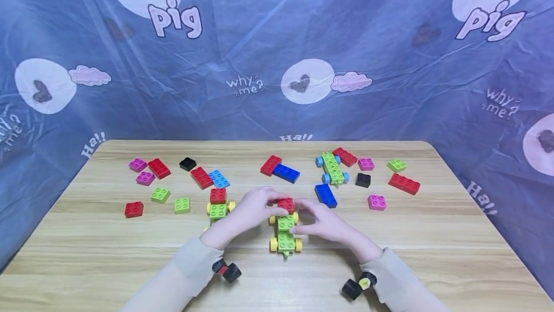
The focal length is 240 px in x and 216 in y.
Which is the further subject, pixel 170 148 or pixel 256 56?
pixel 170 148

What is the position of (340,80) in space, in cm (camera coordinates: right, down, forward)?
(14.8, -19.9, 57.1)

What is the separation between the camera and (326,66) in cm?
53.9

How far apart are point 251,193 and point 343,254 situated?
237 mm

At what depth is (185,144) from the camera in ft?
2.294

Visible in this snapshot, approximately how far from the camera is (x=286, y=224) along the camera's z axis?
471 millimetres

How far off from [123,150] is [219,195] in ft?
1.247

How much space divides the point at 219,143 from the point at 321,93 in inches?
13.00

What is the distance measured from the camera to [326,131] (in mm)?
710

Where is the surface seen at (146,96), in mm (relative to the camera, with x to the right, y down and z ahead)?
(-329, -166, 572)

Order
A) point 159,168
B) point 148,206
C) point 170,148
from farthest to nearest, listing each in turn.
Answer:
point 170,148 > point 159,168 > point 148,206

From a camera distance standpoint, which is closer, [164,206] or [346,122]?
[164,206]

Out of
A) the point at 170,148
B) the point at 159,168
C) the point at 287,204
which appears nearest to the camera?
the point at 287,204

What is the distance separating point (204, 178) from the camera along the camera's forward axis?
1.948ft

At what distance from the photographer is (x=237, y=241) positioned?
0.509 meters

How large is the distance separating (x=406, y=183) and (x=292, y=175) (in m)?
0.277

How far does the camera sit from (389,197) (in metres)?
0.593

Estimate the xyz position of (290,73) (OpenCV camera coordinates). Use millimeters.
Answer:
(30, -211, 544)

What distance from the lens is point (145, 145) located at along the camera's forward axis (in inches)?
27.16

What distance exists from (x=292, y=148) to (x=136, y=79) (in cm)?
45.0

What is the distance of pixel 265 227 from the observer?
1.721 ft

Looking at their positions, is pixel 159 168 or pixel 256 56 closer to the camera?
pixel 256 56

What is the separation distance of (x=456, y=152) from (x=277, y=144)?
479 mm
